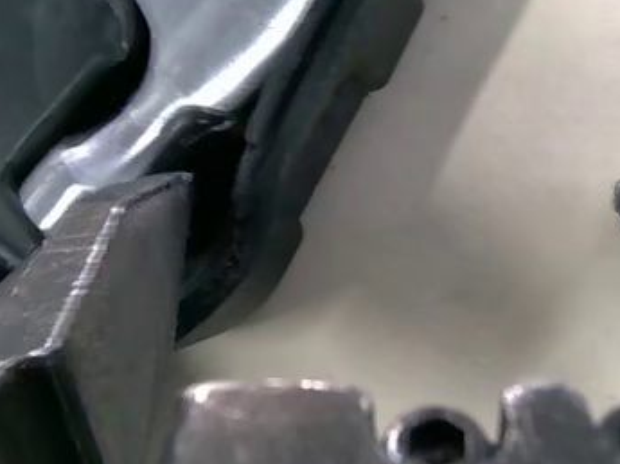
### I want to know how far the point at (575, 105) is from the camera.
About 0.106 meters

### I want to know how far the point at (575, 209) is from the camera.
About 0.107 meters

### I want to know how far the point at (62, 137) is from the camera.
About 0.118 meters

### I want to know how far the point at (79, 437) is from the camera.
About 0.067 meters

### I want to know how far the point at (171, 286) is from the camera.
About 0.097 meters

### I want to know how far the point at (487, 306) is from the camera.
About 0.113 meters

